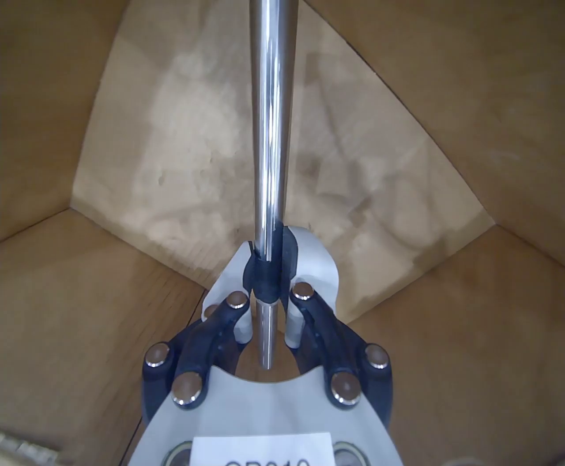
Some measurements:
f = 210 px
Tell me the distance from the viewpoint to point column 128, row 276.
1: 108 millimetres
2: 221 millimetres
Answer: 2
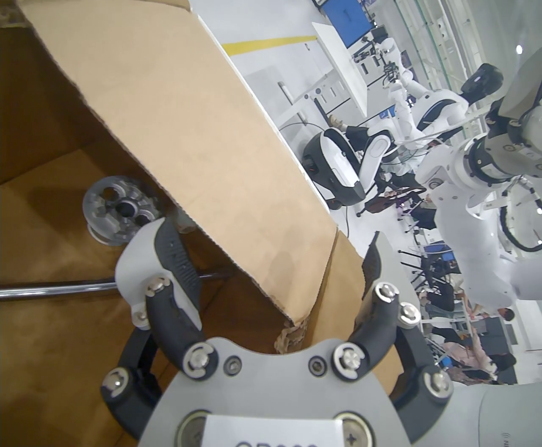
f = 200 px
Tell me the distance from the viewpoint to point column 236, row 43.
1: 3289 millimetres
2: 822 millimetres
3: 1644 millimetres
4: 6579 millimetres
Answer: 3
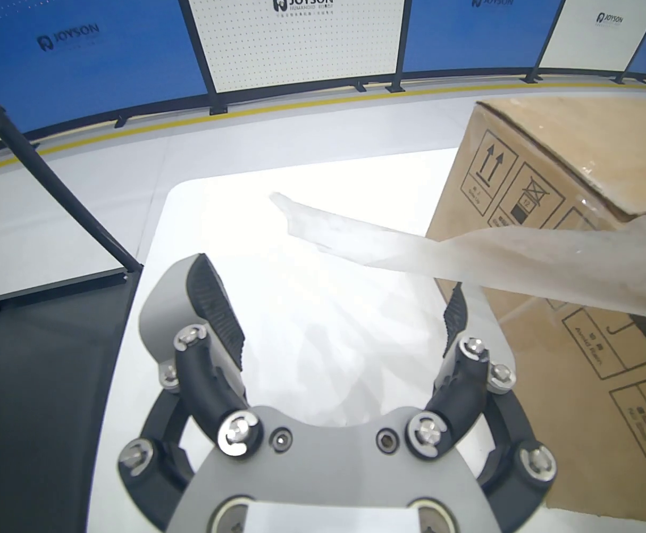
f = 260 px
Tell me the distance from the viewpoint to point column 533, row 72.
1: 3608 millimetres
2: 1348 millimetres
3: 2205 millimetres
4: 824 millimetres
Answer: 3
